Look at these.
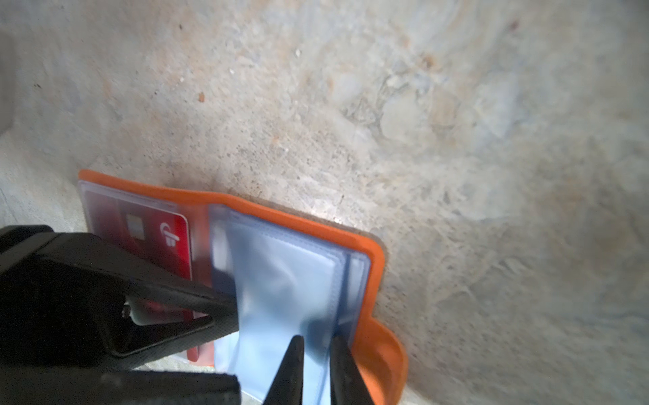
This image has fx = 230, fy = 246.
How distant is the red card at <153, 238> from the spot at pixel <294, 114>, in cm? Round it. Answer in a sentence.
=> My estimate is 8 centimeters.
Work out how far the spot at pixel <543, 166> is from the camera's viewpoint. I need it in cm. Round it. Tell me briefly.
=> Looks like 6 centimeters.
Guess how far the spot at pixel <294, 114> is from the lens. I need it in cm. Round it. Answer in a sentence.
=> I'd estimate 8 centimeters.
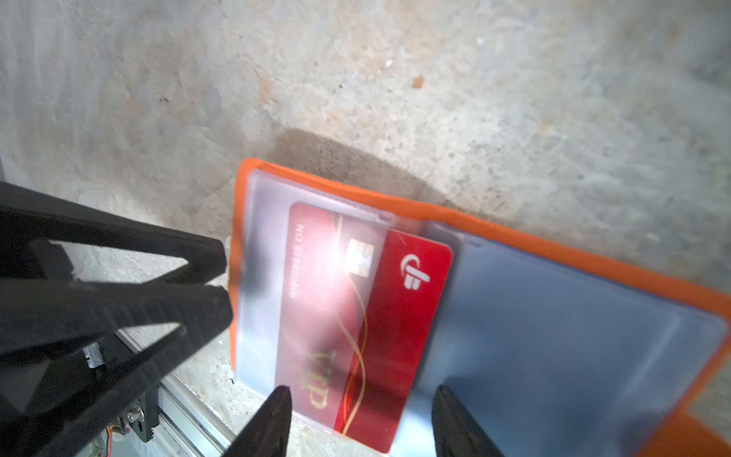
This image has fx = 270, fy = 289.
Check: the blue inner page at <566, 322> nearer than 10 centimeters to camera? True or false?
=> true
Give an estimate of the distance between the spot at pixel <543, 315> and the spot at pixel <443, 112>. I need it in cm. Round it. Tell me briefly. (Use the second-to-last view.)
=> Around 6 centimeters.
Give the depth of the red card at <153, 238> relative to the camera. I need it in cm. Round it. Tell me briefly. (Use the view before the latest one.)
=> Close to 10 centimeters.
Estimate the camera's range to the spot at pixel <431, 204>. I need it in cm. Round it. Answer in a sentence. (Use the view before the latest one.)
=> The camera is 7 centimeters from the spot at pixel <431, 204>.
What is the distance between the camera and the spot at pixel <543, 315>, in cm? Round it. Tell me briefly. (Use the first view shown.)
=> Somewhere near 7 centimeters.
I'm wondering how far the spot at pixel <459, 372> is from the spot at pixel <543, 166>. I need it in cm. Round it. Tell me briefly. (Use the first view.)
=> Close to 7 centimeters.
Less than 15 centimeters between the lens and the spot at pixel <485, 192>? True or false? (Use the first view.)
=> true
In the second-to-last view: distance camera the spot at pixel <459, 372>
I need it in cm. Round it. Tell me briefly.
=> 8 centimeters or so.
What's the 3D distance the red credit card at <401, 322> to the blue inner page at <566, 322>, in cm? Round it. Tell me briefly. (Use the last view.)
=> 5 centimeters or so.
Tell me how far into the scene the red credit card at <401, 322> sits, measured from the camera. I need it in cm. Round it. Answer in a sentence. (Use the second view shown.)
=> It's about 9 centimeters away.
